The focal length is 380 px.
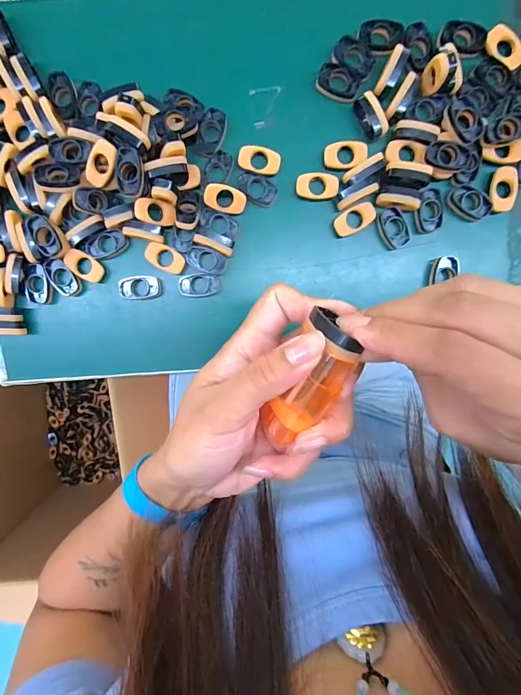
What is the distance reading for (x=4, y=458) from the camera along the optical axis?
0.787 m

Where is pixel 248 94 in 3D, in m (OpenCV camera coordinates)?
(-0.010, -0.198, 0.304)

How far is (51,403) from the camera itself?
981mm

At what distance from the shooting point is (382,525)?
0.677ft

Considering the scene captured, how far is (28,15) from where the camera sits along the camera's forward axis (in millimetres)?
286

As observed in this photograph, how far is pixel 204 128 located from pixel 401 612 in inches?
13.23

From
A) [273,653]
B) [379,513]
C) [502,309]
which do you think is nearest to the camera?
[502,309]

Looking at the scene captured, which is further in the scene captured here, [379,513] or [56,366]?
[56,366]

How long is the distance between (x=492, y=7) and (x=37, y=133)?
352 mm

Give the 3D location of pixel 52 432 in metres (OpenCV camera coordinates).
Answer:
(-0.569, 0.233, 0.990)

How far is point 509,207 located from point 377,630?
311 mm

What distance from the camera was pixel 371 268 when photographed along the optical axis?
12.64 inches

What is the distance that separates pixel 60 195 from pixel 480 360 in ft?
0.997

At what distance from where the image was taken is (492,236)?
31.9 cm

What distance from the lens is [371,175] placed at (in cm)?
29.9

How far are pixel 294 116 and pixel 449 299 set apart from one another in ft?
0.771

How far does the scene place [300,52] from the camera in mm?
304

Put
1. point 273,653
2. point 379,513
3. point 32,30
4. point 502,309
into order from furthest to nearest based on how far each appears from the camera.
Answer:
point 32,30
point 379,513
point 273,653
point 502,309

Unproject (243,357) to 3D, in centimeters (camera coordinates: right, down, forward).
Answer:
(-0.9, 0.5, 18.2)

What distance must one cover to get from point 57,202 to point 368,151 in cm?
24.7

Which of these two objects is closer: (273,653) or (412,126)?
(273,653)

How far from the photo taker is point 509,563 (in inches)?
7.12

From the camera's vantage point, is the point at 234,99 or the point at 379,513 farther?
the point at 234,99
